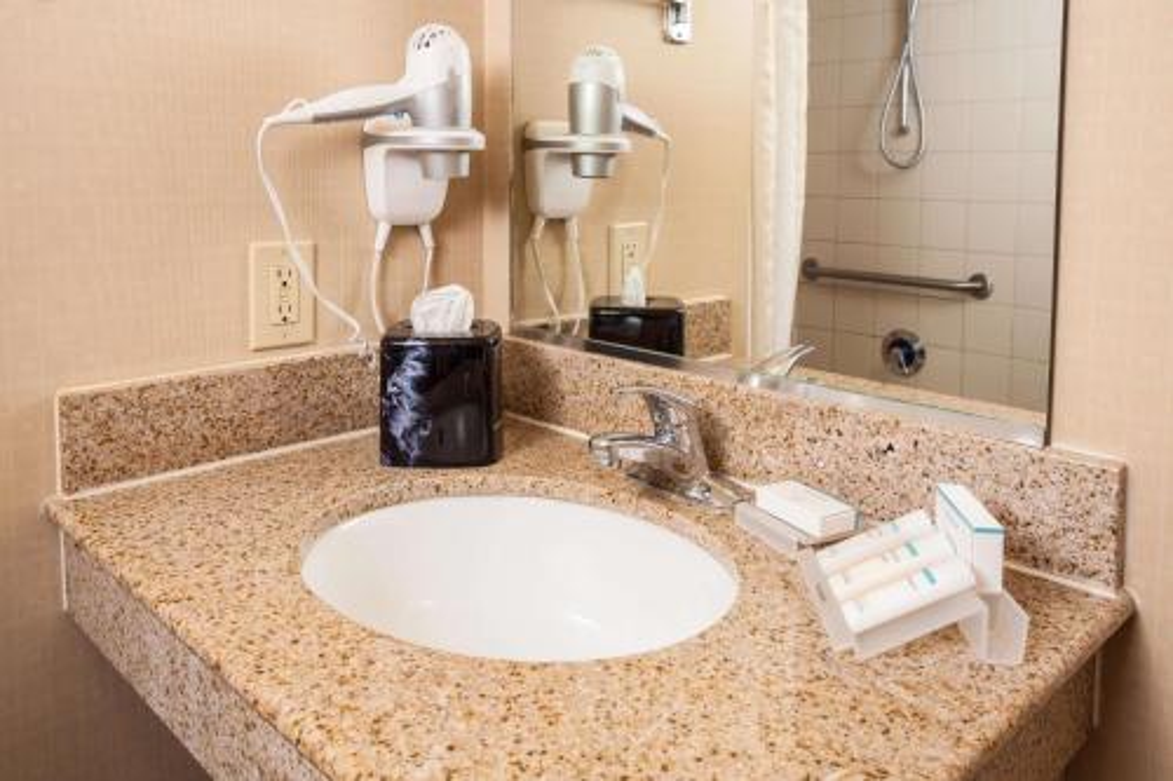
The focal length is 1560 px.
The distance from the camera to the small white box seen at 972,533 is 45.4 inches.
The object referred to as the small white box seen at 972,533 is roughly 3.5 inches long.
